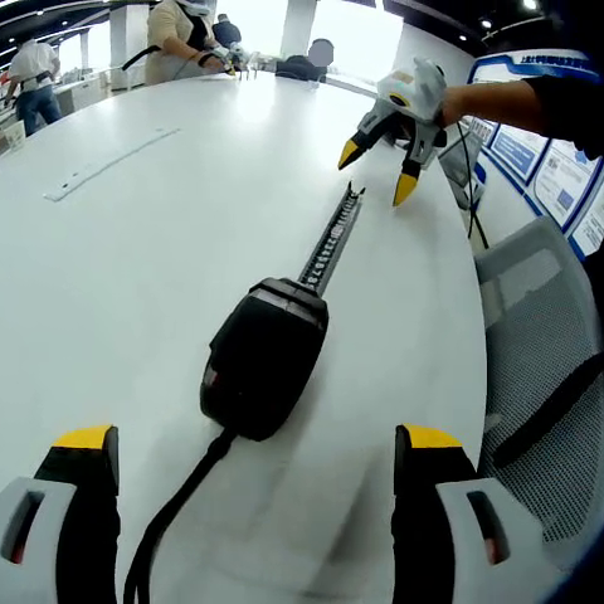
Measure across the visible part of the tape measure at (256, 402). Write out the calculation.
True span ≈ 4.1 cm
Endpoints: (202, 375), (287, 417)
Apparent span = √((287 - 202)² + (417 - 375)²) = 95 px
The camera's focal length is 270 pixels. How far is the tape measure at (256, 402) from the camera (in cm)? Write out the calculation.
Depth = focal length · true span / apparent span = 270 · 4.1 / 95 = 11.7 cm
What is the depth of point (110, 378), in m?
0.17
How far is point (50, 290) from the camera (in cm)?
20.0
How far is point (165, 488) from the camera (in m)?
0.13
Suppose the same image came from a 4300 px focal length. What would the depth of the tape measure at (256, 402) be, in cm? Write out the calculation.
Depth = focal length · true span / apparent span = 4300 · 4.1 / 95 = 185.6 cm
